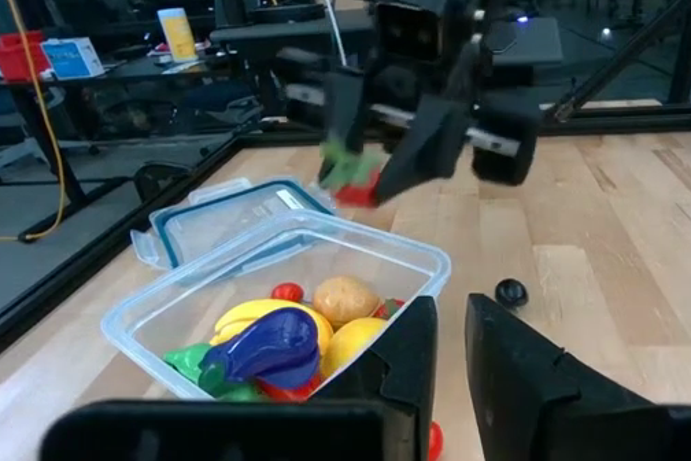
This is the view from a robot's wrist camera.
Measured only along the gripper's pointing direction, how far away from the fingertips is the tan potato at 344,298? 19.0cm
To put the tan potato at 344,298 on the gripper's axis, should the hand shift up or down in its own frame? down
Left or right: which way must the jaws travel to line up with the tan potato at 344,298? left
